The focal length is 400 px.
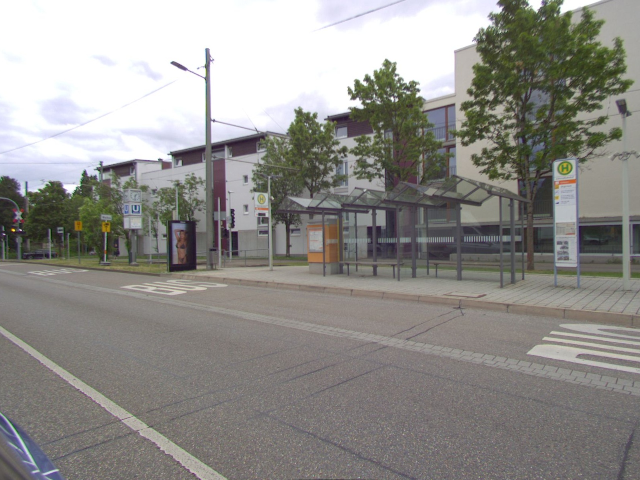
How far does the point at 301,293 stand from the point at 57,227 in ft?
189

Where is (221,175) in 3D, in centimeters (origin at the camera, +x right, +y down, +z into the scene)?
(-966, -618, 3953)

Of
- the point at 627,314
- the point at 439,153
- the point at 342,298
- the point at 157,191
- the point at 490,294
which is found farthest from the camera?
the point at 157,191

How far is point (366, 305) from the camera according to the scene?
928 centimetres

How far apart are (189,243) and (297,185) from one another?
43.8ft

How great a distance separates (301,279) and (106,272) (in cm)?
1396

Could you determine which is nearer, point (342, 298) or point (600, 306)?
point (600, 306)

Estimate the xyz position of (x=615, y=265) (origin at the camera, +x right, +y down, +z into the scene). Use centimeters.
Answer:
(1396, 114, 1836)

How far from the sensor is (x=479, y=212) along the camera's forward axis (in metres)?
25.1

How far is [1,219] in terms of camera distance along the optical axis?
2589 inches

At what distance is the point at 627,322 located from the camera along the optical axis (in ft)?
21.0

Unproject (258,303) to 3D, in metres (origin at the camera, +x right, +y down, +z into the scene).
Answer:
(-1.54, 1.55, 10.08)

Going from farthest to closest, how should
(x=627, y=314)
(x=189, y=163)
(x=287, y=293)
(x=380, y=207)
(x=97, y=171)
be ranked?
(x=97, y=171)
(x=189, y=163)
(x=380, y=207)
(x=287, y=293)
(x=627, y=314)

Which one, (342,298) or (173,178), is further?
(173,178)

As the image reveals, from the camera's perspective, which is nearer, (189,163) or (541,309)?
(541,309)

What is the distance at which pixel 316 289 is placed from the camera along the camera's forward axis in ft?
37.4

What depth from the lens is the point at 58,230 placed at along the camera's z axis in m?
52.7

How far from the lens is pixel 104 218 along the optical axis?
82.4ft

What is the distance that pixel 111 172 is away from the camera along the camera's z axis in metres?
50.4

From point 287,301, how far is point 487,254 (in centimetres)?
1737

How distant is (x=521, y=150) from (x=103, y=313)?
53.2 feet

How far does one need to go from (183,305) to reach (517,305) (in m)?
7.74

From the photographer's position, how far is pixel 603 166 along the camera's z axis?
20.5 m
